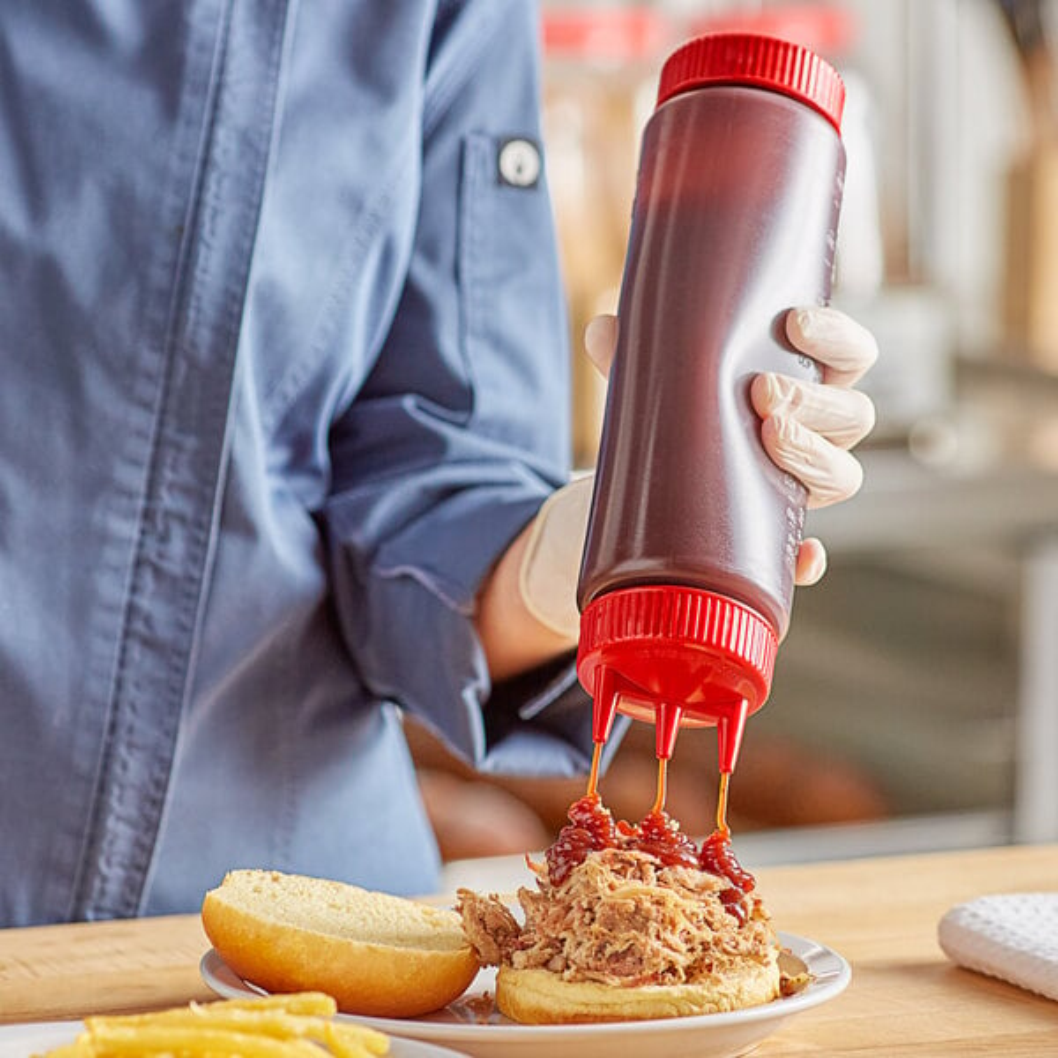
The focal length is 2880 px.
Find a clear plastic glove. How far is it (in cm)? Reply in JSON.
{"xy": [787, 441], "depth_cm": 107.4}
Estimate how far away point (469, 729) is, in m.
1.385
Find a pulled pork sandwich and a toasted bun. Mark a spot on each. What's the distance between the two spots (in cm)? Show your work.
Pulled pork sandwich: pixel (626, 928), depth ≈ 105.9 cm
Toasted bun: pixel (626, 1000), depth ≈ 104.3 cm
Difference in the image plane ≈ 2.4 cm
Depth difference = 105.9 - 104.3 = 1.6 cm
Total distance = √(difference in the image plane² + depth difference²) = √(2.4² + 1.6²) = 2.9 cm
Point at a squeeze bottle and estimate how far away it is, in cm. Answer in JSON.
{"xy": [699, 378], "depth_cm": 107.5}
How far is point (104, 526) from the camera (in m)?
1.347
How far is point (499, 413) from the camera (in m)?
1.500
